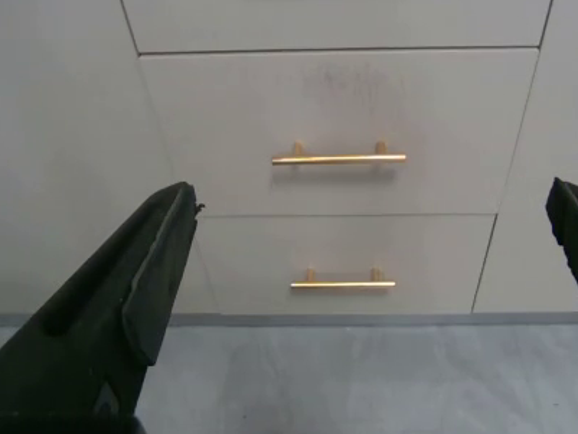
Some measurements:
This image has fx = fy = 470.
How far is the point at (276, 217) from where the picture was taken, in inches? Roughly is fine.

~27 inches

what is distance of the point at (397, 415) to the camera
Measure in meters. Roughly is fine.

~0.79 meters

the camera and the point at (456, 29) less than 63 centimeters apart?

Yep

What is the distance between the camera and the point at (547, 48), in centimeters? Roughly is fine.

~48 centimeters

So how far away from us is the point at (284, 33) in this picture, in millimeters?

~497 millimeters

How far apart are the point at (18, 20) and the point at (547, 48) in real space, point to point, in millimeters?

~560 millimeters

